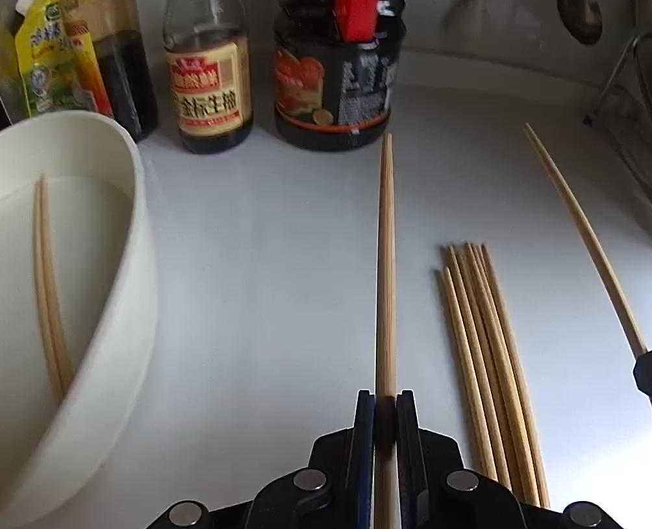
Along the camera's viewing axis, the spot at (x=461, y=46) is 0.371 meters out.
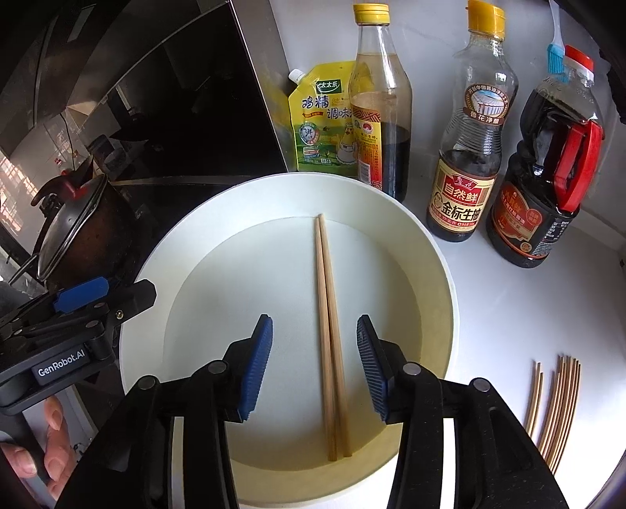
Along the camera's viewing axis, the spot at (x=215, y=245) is 0.279 meters out.
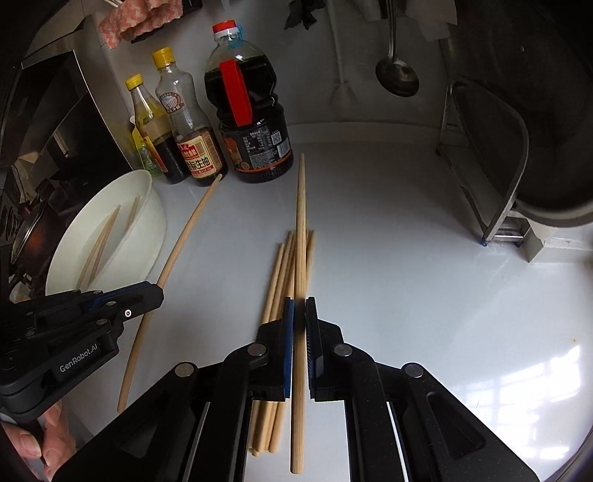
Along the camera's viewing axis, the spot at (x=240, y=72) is 0.211 meters out.
